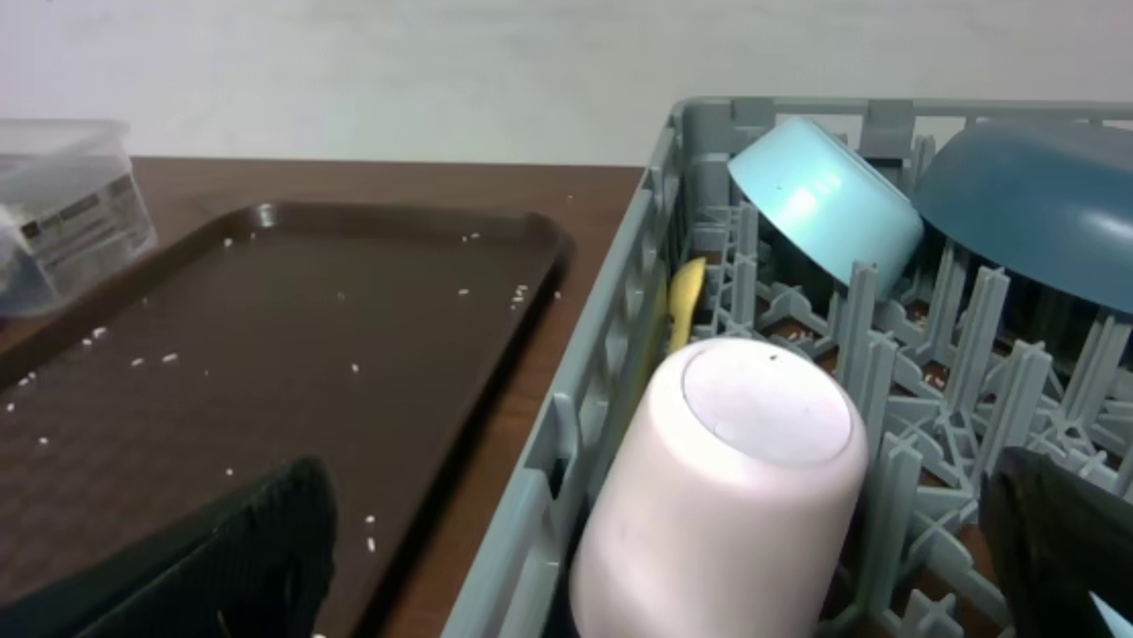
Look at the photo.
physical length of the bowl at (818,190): 10.2 cm
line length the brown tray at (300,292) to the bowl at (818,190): 35.3 cm
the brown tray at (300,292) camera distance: 45.7 cm
